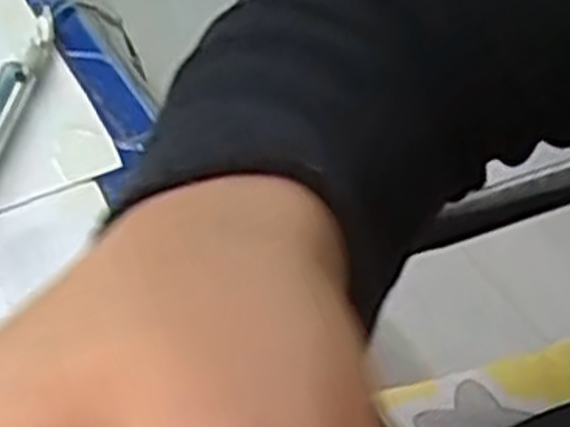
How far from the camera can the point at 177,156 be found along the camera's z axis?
0.841 ft

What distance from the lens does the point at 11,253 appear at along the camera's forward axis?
390 millimetres

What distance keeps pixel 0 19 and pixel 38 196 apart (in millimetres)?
112

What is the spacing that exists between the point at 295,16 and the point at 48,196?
0.158 meters

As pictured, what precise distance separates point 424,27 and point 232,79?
2.57 inches

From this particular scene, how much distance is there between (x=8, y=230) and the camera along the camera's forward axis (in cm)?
39.5

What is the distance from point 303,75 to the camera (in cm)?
26.6

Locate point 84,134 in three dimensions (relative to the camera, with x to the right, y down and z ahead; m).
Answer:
(-0.081, -0.032, 0.427)

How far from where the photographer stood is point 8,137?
0.416 m

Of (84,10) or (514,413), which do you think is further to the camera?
(514,413)

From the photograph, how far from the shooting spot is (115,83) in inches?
18.08

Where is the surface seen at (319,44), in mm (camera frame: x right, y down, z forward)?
(9, -43, 275)

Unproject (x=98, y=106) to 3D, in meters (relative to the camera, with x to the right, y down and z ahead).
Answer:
(-0.076, -0.044, 0.437)

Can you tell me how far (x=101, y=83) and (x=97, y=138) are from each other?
40mm

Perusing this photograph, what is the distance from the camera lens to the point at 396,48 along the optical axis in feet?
0.957

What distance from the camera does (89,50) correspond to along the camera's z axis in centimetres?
46.9

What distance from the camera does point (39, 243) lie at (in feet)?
1.299

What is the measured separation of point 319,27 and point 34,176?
6.69 inches

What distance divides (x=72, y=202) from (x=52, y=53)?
8.1cm
